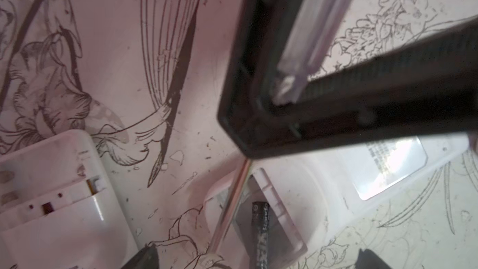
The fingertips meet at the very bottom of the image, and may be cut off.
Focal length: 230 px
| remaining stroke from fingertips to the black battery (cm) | 2.1 |
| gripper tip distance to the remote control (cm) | 4.7 |
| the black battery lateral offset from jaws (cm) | right 0.3 |
